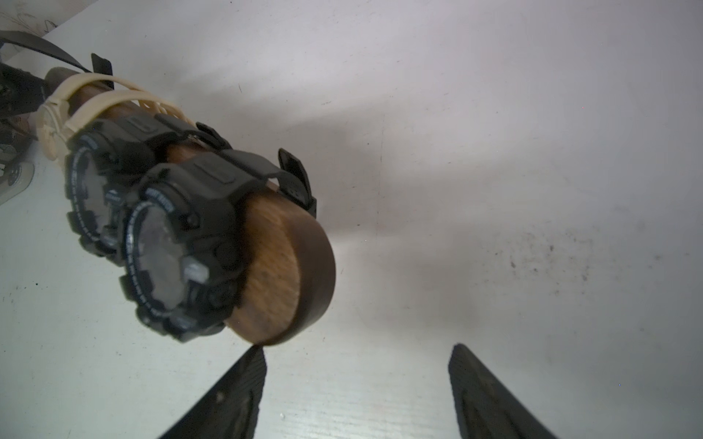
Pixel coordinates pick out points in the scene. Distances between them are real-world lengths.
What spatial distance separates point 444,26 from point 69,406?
17.07 inches

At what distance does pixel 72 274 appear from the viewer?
26.0cm

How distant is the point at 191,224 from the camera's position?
7.9 cm

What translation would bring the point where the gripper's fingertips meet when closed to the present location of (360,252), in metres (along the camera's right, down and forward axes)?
(0.004, -0.029, 0.068)

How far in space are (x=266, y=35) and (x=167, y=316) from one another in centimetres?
24.1

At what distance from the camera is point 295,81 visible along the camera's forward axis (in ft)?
0.680

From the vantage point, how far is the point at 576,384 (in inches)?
4.63

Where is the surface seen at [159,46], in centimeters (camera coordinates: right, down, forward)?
(-22.9, -18.8, 29.0)

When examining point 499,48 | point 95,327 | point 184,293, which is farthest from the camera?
point 95,327

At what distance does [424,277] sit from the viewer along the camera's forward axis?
0.485 ft

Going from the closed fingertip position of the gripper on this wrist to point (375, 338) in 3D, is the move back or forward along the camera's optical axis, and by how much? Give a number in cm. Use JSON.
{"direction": "forward", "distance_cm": 5.6}

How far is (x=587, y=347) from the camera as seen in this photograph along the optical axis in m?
0.119

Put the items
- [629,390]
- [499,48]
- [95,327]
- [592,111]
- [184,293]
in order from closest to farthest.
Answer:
[184,293] → [629,390] → [592,111] → [499,48] → [95,327]

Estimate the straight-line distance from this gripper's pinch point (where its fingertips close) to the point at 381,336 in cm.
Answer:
5.9

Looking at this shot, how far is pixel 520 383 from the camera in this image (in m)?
0.124

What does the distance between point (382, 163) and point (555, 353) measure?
134 mm

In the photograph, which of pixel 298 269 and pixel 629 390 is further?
pixel 629 390

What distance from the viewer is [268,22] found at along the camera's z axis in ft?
0.767

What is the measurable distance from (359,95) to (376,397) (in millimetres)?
188

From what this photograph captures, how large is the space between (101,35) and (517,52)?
51.8 cm

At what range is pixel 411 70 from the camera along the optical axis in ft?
0.572

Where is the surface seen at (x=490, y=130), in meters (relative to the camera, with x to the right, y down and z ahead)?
(0.083, -0.050, 0.150)

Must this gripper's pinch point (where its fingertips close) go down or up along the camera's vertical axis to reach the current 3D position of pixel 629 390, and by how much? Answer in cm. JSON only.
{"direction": "down", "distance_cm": 2.2}

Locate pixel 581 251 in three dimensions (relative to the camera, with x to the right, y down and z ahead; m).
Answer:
(0.117, 0.016, 0.126)

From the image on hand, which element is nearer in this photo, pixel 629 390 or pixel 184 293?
pixel 184 293

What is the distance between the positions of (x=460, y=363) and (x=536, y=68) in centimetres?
16.3

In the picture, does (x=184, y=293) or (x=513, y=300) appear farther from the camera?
(x=513, y=300)
